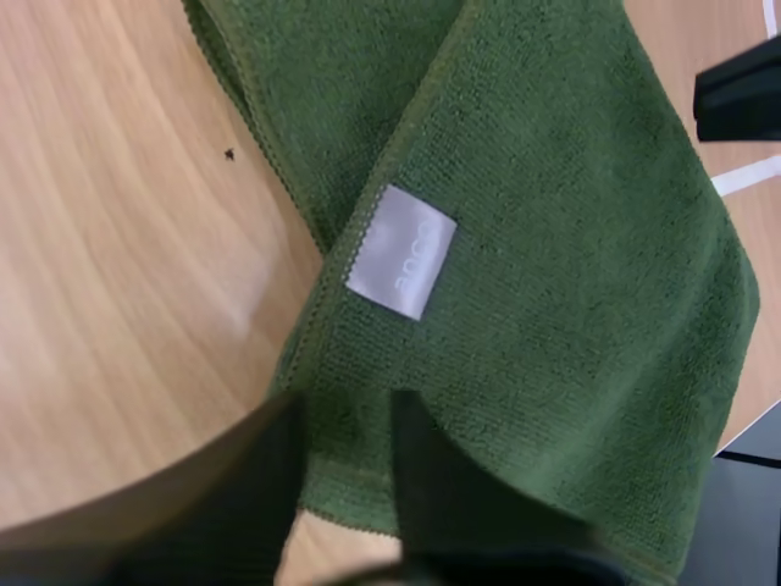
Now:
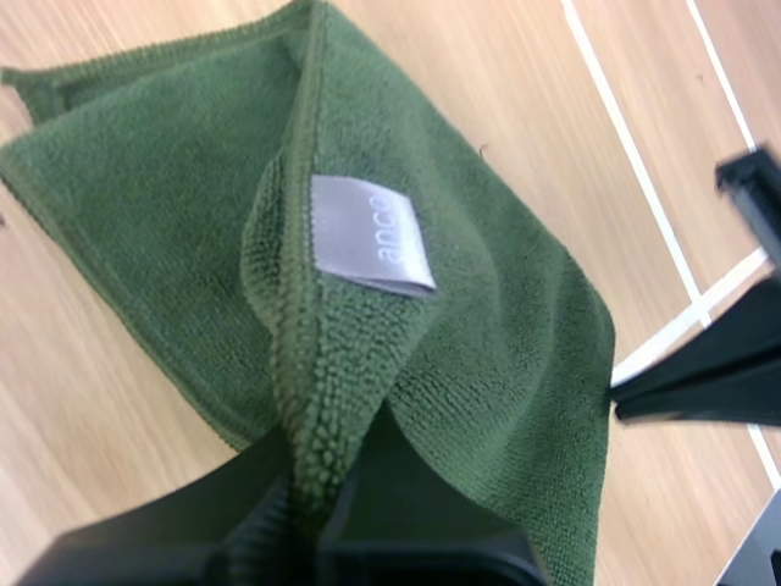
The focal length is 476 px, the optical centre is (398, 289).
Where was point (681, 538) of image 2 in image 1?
hidden
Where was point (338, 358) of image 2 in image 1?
moved
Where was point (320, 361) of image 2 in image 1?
moved
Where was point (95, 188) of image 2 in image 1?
moved
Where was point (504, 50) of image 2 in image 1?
out of view
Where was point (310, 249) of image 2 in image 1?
moved
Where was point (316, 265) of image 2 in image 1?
moved
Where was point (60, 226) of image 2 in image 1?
moved
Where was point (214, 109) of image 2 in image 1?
out of view
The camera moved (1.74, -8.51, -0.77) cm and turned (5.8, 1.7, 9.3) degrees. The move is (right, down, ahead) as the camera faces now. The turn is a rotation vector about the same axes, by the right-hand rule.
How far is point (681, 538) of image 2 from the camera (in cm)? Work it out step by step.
In image 1: hidden, so can't triangulate
Estimated depth: about 27.5 cm
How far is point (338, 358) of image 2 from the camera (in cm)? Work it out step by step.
In image 1: it moved, so can't triangulate
Estimated depth: about 9.4 cm
